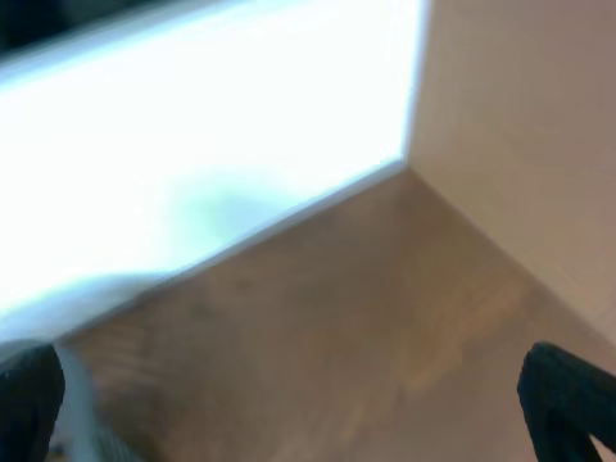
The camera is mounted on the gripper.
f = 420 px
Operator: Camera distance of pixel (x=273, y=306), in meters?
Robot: about 0.654 m
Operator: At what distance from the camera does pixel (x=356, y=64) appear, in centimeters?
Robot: about 59.6 cm
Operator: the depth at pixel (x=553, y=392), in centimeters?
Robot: about 8.5 cm
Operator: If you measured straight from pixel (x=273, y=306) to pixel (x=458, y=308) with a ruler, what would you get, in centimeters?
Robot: about 28.1 cm
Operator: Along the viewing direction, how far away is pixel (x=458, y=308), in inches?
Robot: about 25.0 in
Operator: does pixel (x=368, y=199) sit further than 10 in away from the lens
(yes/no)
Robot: yes
